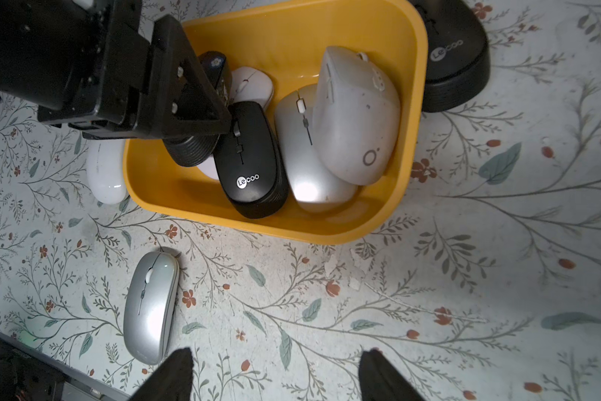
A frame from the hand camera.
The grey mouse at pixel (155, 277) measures 54mm across.
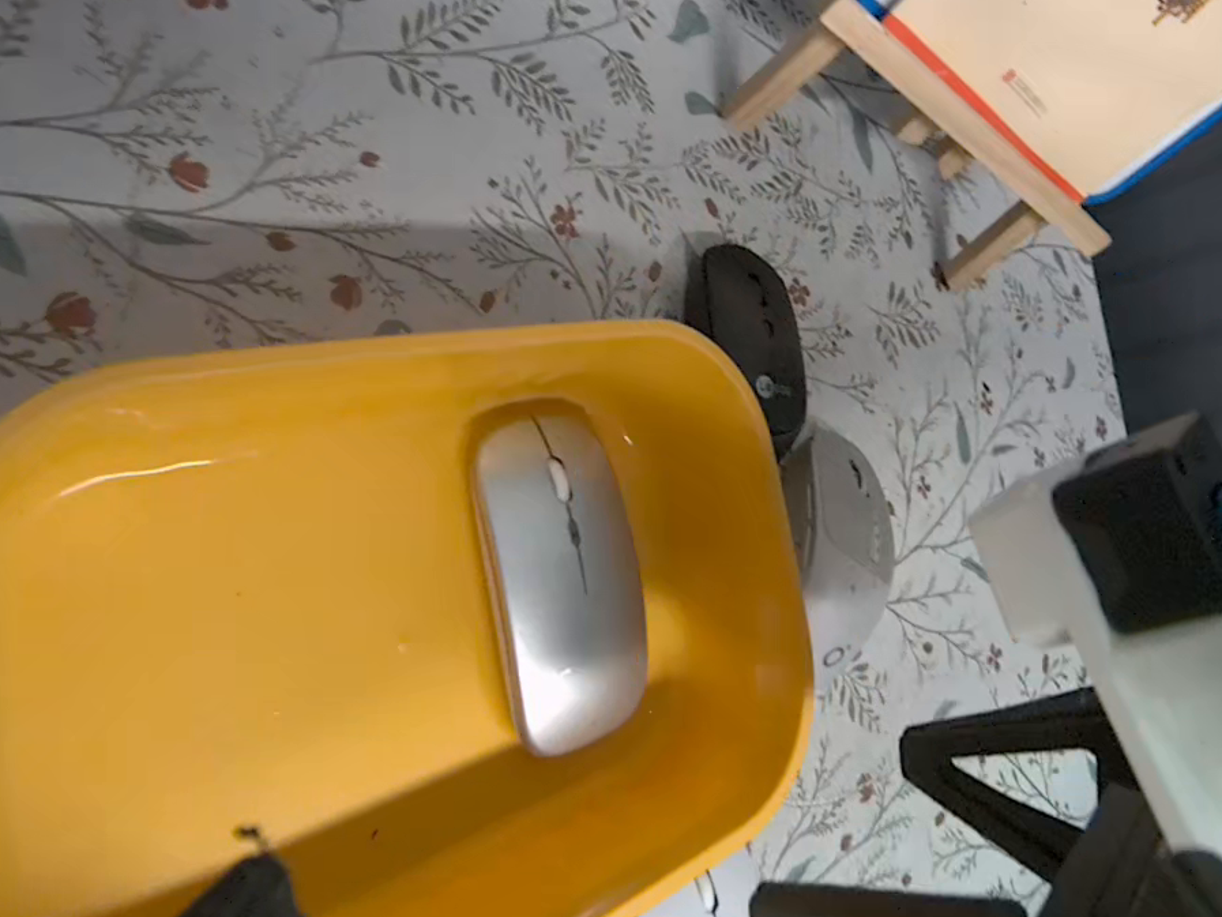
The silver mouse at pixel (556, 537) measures 52mm across.
